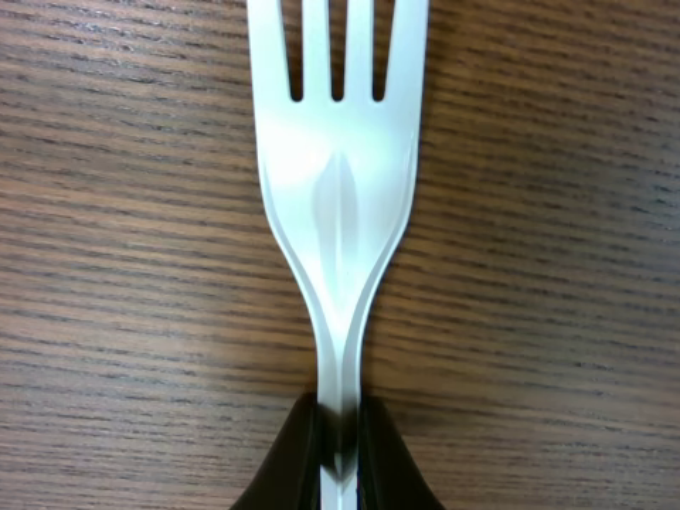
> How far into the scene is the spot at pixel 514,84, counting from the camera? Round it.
Around 8 centimeters.
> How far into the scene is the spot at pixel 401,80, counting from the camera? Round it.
Around 7 centimeters.
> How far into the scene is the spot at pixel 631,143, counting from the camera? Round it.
Around 8 centimeters.
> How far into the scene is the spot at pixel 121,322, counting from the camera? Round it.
Around 9 centimeters.
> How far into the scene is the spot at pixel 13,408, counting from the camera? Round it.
Around 10 centimeters.
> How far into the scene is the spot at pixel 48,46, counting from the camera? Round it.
Around 7 centimeters.
